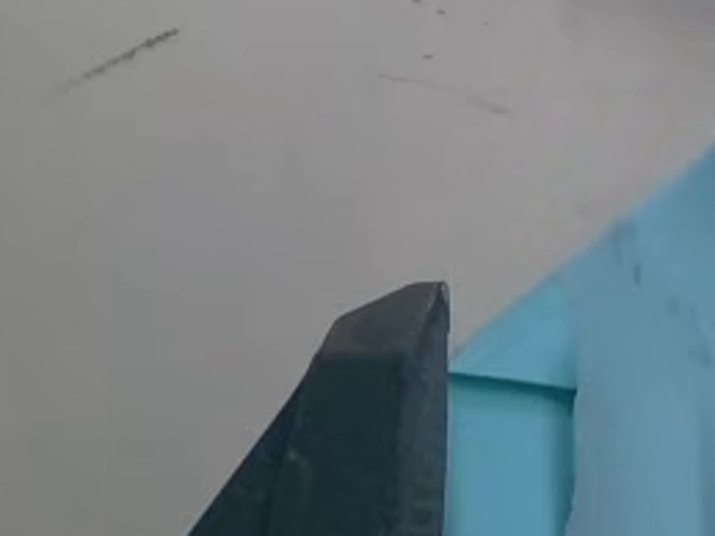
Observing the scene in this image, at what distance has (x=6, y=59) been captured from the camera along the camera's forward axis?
0.157m

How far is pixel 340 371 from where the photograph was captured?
80mm

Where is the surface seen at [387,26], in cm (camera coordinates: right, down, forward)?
(0.5, -3.7, 16.6)

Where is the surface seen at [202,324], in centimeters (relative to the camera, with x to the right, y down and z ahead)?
(-1.9, 0.7, 13.9)

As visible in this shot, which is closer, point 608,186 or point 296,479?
point 296,479

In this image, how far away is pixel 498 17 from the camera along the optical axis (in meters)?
0.170

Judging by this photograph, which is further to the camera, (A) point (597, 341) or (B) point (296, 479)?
(A) point (597, 341)

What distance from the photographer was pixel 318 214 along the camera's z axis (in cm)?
14.9

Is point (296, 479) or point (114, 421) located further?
point (114, 421)

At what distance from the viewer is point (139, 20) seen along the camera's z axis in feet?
0.534

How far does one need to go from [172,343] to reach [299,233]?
0.88 inches

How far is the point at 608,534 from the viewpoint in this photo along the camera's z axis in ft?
0.405

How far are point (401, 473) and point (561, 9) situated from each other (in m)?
0.118

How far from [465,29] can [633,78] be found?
0.091ft

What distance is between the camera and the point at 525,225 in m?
0.150

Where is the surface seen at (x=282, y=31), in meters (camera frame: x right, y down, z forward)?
(-0.011, -0.036, 0.164)

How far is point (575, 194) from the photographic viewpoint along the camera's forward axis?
153 mm

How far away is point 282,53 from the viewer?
0.162 metres

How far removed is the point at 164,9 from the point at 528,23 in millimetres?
56

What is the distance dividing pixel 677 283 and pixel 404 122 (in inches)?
1.80

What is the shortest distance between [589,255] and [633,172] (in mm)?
17
